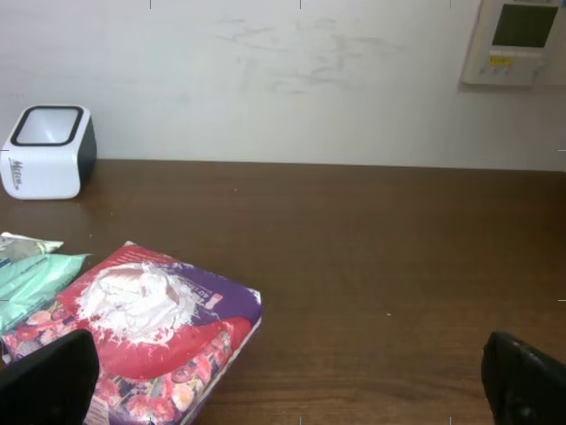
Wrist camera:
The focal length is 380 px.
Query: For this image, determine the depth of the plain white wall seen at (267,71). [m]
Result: 0.569
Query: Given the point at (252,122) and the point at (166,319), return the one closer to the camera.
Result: point at (166,319)
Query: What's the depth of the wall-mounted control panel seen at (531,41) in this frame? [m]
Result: 0.569
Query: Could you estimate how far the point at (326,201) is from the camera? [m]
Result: 0.529
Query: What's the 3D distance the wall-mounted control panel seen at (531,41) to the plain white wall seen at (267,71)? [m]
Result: 0.402
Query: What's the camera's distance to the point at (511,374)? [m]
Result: 0.082
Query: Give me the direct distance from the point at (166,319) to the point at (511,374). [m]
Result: 0.204
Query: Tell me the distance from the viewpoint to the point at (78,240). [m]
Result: 0.419
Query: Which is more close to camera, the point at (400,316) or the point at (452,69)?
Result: point at (400,316)
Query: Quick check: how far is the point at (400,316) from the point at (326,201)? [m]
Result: 0.222
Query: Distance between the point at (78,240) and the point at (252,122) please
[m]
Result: 0.311
